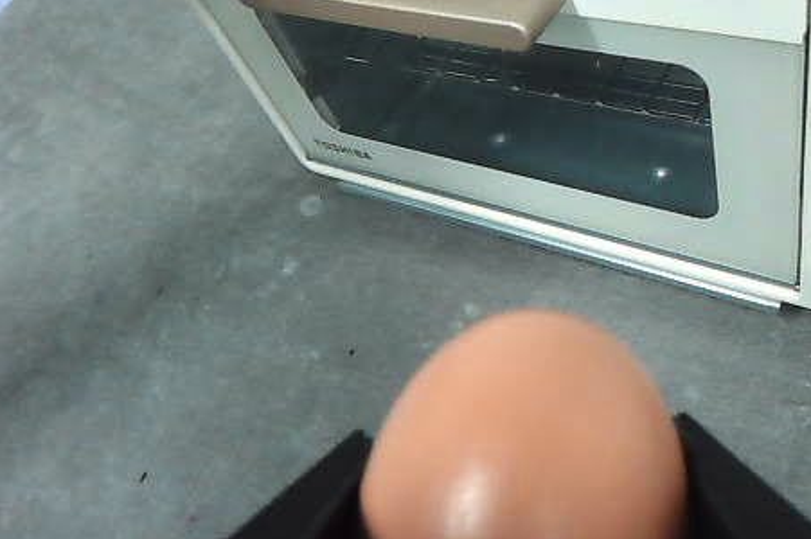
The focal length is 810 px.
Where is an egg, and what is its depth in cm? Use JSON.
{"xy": [524, 482], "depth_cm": 9.1}
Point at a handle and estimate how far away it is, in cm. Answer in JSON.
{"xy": [475, 9], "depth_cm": 27.8}
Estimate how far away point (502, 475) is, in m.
0.092
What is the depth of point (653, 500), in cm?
9.7
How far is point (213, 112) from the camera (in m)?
0.595
